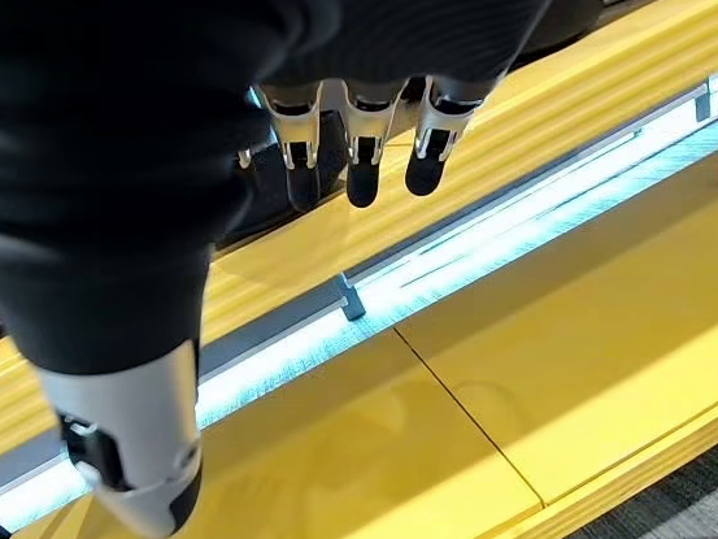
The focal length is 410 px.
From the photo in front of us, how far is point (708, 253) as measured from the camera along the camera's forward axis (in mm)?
526

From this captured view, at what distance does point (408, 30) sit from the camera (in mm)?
73

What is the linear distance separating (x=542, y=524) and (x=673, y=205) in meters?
0.49

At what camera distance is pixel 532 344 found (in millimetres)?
529

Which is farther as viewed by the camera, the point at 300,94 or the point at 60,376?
the point at 300,94

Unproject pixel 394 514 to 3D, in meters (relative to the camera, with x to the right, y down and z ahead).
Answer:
(0.036, 0.256, 0.430)

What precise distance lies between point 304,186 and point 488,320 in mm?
473

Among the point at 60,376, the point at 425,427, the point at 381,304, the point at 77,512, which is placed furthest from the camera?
the point at 381,304

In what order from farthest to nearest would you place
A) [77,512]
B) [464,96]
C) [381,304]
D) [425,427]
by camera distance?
[381,304] → [77,512] → [425,427] → [464,96]

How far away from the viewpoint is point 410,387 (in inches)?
22.14

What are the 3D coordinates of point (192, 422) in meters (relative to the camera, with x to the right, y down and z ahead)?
(-0.032, 0.030, 0.077)

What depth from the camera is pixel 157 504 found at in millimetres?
76

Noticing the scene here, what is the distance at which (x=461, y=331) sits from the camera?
0.60m

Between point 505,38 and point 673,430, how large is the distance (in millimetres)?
444

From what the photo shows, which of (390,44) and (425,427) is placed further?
(425,427)

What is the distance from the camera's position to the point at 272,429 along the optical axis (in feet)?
2.02

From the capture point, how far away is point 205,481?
1.951ft

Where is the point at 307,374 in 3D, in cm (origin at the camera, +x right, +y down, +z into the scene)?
(-8.7, 17.6, 67.9)

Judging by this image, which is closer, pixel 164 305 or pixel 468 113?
pixel 164 305

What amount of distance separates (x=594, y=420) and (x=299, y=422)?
0.38 meters

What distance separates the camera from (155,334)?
62 mm

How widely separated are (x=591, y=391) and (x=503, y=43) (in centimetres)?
45.7

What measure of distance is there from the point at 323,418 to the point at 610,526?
36.8 cm
